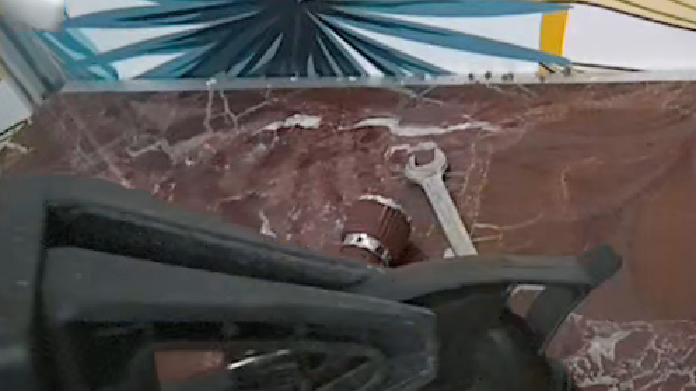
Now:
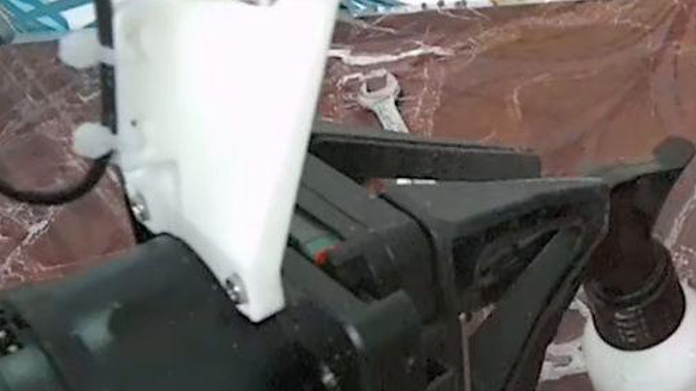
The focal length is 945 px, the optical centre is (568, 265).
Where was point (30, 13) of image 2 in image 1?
[81, 62]
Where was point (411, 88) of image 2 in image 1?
[458, 163]
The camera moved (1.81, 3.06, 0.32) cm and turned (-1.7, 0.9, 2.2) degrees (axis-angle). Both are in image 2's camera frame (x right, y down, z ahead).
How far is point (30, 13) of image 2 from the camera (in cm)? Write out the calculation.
Same point in image 1: (81, 62)
Lens distortion: small, but non-square pixels can throw off triangulation
Depth by eye ~ 84.4 cm
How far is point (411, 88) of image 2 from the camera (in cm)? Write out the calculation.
Same point in image 1: (458, 163)
Lens distortion: small, but non-square pixels can throw off triangulation
Depth by eye ~ 62.9 cm
